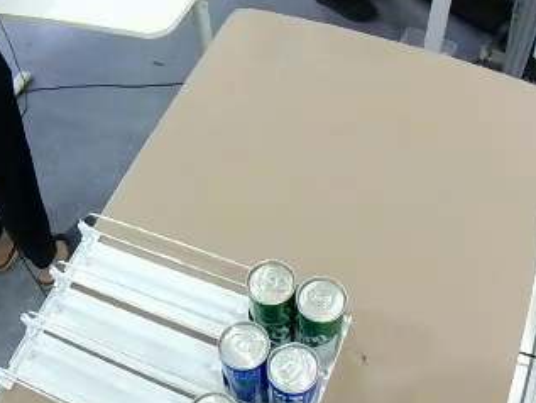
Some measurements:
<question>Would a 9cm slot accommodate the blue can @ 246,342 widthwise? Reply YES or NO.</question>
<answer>YES.</answer>
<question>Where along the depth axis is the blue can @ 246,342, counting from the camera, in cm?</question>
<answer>59.0cm.</answer>
